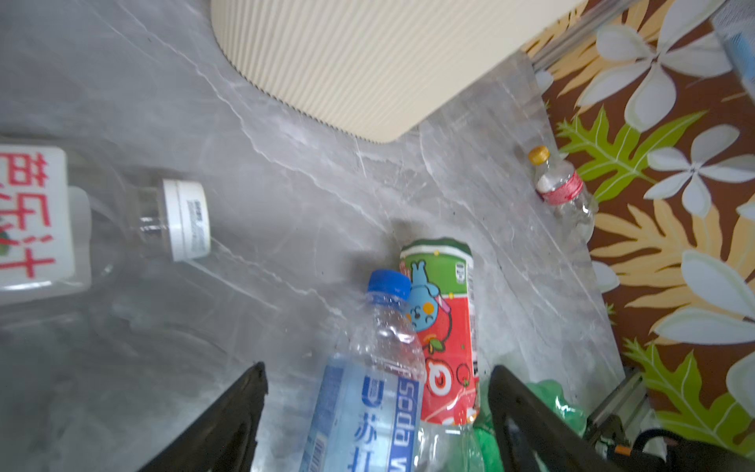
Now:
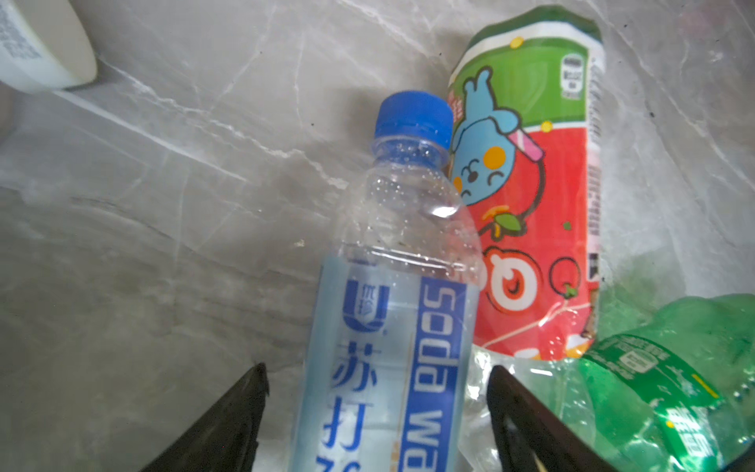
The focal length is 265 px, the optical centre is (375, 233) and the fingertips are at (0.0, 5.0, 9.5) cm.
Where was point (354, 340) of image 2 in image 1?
[367, 412]
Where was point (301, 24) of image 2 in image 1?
[320, 213]
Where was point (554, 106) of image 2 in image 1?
[454, 286]
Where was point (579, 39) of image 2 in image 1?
[462, 256]
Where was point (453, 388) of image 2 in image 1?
[412, 443]
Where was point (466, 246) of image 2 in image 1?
[418, 359]
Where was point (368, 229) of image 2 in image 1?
[373, 347]
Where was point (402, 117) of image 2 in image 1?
[384, 284]
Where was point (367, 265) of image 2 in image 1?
[373, 368]
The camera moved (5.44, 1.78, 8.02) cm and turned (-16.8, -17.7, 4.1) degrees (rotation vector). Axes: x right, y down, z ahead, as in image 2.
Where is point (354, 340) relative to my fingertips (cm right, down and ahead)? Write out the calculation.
Match in image 1: (367, 412)
Lens distortion: small
With the camera's turn undone = (367, 412) rotated by (16.8, 17.7, -4.1) degrees = (456, 317)
Parallax in x = 456 − 354 = 102 px
Pixels from centre = 456 − 375 = 81 px
Depth = (focal length × move right − pixels from centre × move ahead) ÷ parallax = (265 × 5.44 − 81 × 8.02) ÷ 102 = (1441.6 − 649.62) ÷ 102 = 791.98 ÷ 102 = 7.8 cm
Right of the camera ≈ -0.6 cm
Down from the camera ≈ 2.9 cm
From the fingertips = (right, down, depth) − fingertips = (-0.6, 2.9, 7.8) − (0.0, 5.0, 9.5) = (-0.6, -2.1, -1.7) cm
Between the fingers? no
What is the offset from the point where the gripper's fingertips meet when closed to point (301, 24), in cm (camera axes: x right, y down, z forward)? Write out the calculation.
Match in image 1: (320, 213)
Lens distortion: small, but non-square pixels can throw off triangulation
Depth ≈ 13.0 cm
Right of the camera ≈ -3.6 cm
Down from the camera ≈ -9.6 cm
From the fingertips = (right, down, depth) − fingertips = (-3.6, -9.6, 13.0) − (0.0, 5.0, 9.5) = (-3.6, -14.6, 3.5) cm
Between the fingers? no
